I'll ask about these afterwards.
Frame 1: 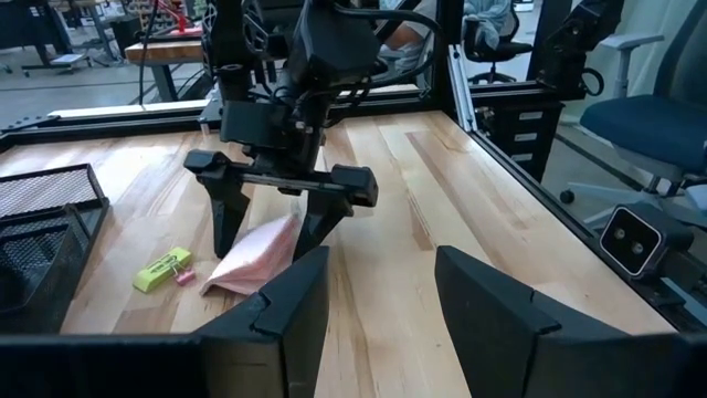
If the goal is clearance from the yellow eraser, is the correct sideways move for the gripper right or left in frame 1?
right
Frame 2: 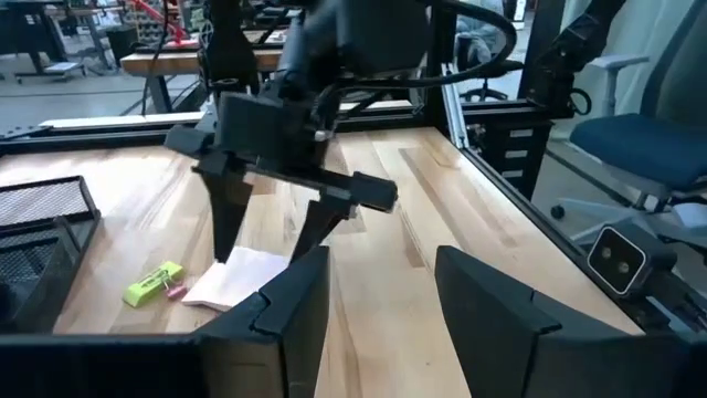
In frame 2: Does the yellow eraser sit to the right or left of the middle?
left
